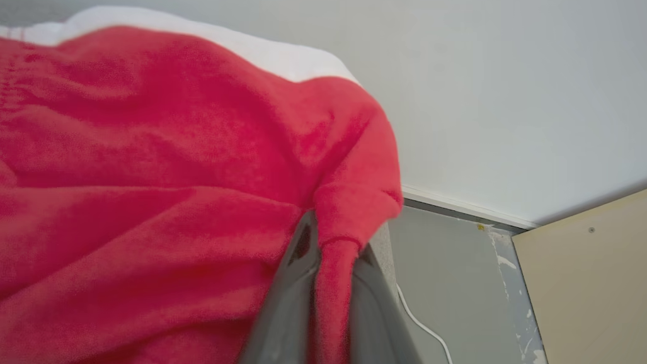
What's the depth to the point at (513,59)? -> 41.3 cm
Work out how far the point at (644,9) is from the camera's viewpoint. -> 35.6 cm
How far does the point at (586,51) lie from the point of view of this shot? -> 40.2 cm
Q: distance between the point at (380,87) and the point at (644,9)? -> 33.3 cm
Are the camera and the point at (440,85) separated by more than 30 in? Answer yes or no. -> no
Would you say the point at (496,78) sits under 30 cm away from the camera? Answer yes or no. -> no
